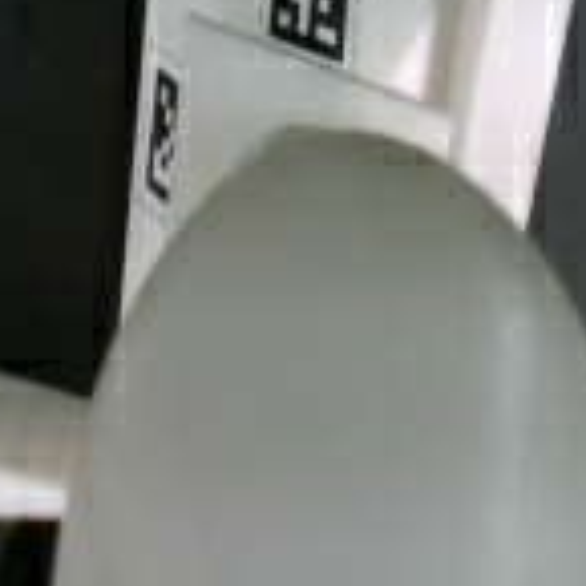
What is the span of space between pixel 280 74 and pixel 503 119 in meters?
0.067

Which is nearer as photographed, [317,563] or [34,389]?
[317,563]

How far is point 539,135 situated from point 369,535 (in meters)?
0.126

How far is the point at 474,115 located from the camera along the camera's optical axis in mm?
163

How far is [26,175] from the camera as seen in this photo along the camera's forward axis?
19.0 centimetres

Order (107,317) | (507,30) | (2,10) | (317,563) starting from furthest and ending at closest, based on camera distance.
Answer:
(107,317), (2,10), (507,30), (317,563)

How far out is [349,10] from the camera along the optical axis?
0.566 ft

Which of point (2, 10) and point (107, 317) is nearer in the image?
point (2, 10)

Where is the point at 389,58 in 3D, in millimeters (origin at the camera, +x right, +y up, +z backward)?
(27, 36, -174)

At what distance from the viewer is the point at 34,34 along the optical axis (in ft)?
0.596

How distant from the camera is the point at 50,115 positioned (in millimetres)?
186

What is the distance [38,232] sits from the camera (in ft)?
0.634

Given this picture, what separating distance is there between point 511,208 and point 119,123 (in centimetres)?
11.2

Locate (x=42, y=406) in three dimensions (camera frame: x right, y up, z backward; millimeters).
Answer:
(-76, -19, -196)

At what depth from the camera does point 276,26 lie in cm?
16.9

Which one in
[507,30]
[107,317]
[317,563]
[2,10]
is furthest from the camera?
[107,317]

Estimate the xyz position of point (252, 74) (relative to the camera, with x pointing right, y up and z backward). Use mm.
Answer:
(-8, 25, -128)

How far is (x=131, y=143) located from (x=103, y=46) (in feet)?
0.058

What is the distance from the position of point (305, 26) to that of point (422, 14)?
33 mm

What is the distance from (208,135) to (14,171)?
0.088m

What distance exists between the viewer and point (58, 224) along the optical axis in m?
0.193

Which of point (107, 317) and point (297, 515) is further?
point (107, 317)

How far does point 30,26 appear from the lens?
181mm
